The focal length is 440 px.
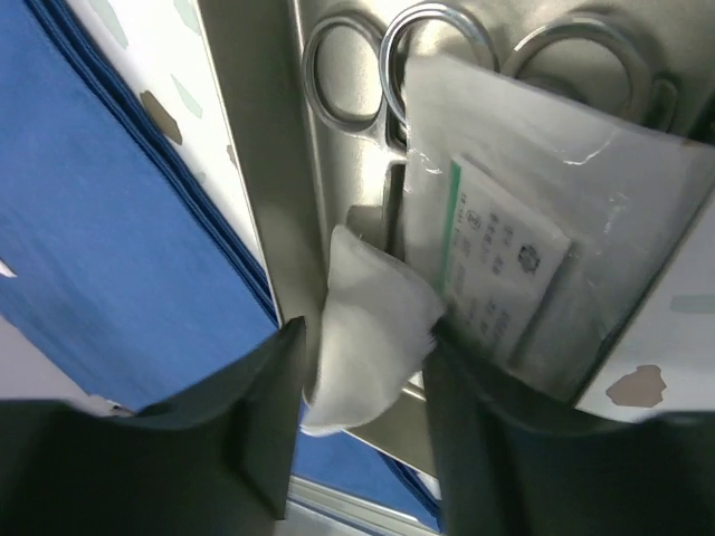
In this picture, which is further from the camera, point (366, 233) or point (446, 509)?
point (366, 233)

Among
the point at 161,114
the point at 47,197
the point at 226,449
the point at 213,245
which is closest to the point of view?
the point at 226,449

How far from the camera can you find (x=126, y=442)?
4.3 centimetres

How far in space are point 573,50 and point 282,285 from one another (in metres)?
0.097

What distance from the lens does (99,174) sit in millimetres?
190

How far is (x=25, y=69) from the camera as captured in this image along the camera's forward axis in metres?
0.162

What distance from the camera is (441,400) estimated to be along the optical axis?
102 millimetres

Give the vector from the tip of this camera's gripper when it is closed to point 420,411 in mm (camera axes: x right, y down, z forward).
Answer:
(24, 40, 37)

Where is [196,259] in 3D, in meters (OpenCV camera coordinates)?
(-0.077, -0.007, 0.199)

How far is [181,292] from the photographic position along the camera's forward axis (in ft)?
0.772

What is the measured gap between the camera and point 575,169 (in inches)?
2.99

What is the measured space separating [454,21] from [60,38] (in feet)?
0.423

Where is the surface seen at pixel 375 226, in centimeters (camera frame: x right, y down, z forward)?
(0.3, -1.4, 12.7)

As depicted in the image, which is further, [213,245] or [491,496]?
[213,245]

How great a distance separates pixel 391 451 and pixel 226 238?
0.357 ft

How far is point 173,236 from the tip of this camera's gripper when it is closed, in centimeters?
10.1

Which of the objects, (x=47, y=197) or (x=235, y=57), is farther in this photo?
(x=47, y=197)

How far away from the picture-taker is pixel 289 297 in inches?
5.62

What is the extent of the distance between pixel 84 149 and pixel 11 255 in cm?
28.7

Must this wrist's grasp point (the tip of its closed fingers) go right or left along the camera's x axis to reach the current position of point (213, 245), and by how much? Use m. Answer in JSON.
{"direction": "left", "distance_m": 0.059}

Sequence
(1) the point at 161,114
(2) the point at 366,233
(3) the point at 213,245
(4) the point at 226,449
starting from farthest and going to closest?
(3) the point at 213,245, (1) the point at 161,114, (2) the point at 366,233, (4) the point at 226,449

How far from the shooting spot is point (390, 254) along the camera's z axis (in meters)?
0.125

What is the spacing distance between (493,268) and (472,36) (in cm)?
4.7

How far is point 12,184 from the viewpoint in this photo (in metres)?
0.257

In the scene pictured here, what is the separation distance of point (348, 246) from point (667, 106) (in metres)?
0.079

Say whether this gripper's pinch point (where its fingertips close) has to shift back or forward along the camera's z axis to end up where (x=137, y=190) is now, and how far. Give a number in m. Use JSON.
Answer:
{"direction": "forward", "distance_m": 0.032}

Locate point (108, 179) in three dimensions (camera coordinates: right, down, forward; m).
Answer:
(-0.111, -0.041, 0.188)
